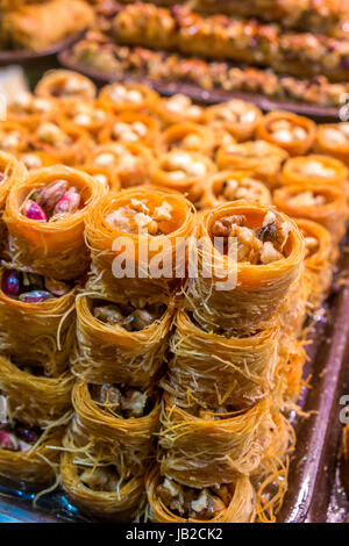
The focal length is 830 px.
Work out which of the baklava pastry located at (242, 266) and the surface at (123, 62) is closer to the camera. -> baklava pastry located at (242, 266)
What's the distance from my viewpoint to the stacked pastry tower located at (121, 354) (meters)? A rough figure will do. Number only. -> 0.38
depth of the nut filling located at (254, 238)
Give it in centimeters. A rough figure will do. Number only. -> 36
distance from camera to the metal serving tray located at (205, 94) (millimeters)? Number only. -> 828
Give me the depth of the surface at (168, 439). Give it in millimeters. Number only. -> 389
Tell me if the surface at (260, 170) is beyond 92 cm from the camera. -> No
